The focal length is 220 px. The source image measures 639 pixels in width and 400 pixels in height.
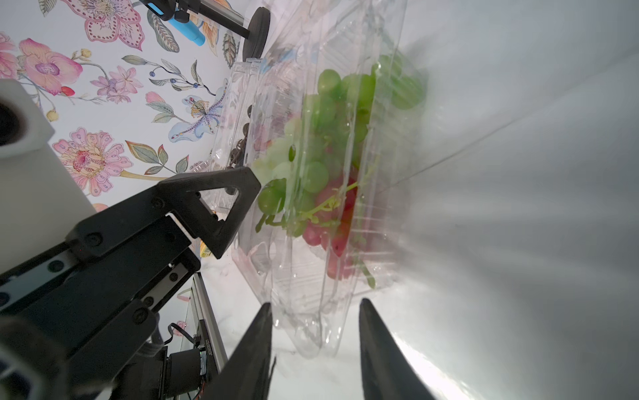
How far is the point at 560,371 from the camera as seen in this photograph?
0.268ft

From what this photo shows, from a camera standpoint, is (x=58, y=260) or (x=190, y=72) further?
(x=190, y=72)

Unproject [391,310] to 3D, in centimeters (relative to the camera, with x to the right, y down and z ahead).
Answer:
(5.0, 6.9, 13.9)

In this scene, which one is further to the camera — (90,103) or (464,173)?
(90,103)

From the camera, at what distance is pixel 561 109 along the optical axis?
0.090 metres

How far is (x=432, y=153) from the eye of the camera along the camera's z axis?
131mm

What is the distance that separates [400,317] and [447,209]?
66mm

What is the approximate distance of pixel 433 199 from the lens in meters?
0.127

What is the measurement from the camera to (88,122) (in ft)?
1.767

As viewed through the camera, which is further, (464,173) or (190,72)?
(190,72)

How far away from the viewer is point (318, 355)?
0.185 metres

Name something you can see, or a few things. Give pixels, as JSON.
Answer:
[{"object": "clear container", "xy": [332, 214]}]

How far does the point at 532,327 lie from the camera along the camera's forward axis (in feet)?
0.293

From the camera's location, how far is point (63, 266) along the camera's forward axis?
112mm

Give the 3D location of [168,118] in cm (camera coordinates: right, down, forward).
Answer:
(-40.3, -19.2, 62.6)

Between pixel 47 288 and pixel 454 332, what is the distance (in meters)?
0.198

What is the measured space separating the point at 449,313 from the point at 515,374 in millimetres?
28

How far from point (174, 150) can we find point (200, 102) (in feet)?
0.502
